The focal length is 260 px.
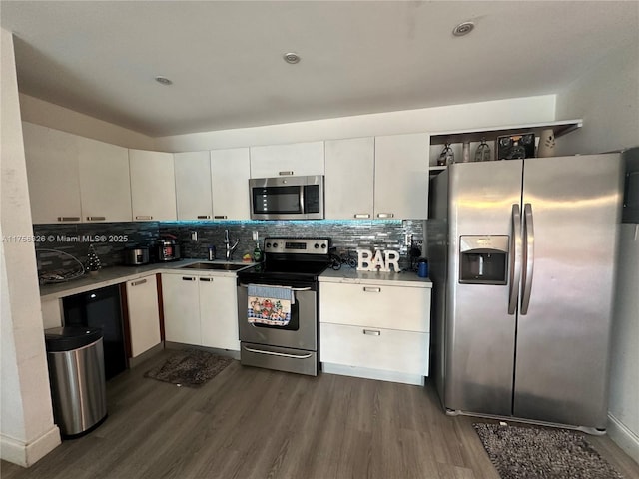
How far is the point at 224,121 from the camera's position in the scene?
2.84 m

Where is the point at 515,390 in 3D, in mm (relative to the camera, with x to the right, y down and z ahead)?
(1324, 1021, 1755)

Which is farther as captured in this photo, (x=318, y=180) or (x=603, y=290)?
(x=318, y=180)

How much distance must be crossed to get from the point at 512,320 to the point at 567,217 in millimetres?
733

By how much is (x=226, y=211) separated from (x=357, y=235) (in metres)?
1.44

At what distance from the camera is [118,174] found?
8.53 ft

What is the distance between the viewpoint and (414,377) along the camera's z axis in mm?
2240

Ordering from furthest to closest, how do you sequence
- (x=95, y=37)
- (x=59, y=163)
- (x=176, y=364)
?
(x=176, y=364) > (x=59, y=163) > (x=95, y=37)

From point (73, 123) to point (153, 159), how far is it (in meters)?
0.70

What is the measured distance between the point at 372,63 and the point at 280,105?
0.99 metres

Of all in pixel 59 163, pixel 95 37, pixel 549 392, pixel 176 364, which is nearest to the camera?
pixel 95 37

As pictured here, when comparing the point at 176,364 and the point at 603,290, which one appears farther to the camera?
the point at 176,364

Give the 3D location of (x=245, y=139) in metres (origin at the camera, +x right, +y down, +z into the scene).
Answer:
(-0.88, -1.18, 3.07)

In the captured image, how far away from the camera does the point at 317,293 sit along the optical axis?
7.55 feet

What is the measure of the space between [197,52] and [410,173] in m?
1.81

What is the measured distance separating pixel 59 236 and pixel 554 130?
14.6 feet

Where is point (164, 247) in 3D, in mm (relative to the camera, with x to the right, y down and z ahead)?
(-1821, 100, 3051)

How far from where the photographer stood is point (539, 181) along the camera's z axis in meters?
1.63

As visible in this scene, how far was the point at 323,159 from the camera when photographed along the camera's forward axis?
8.16 ft

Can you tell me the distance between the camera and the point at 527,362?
1.73 m

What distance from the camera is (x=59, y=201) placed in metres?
2.15

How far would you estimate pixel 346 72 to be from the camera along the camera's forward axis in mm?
1853
